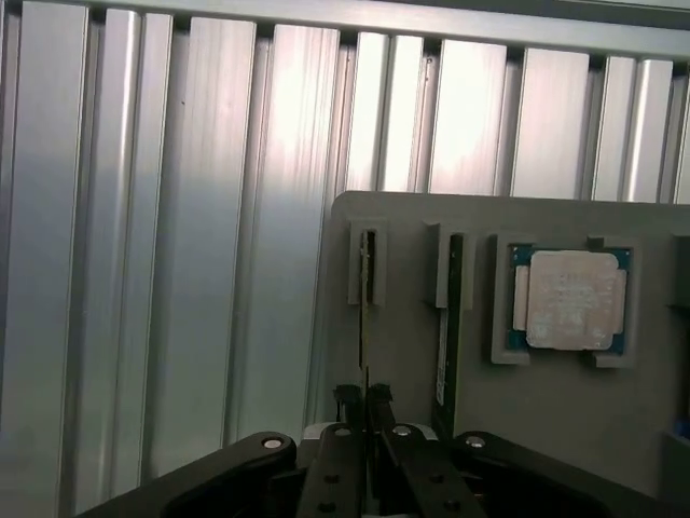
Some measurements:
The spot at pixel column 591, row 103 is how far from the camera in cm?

roughly 20.2 centimeters

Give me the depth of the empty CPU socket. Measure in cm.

not in view

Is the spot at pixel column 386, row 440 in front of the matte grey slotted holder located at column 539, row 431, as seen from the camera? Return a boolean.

true

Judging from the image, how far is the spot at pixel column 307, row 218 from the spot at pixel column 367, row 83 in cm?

roughly 7.0 centimeters

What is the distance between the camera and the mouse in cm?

not in frame

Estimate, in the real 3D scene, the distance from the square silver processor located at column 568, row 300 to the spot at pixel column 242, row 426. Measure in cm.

roughly 16.0 centimeters

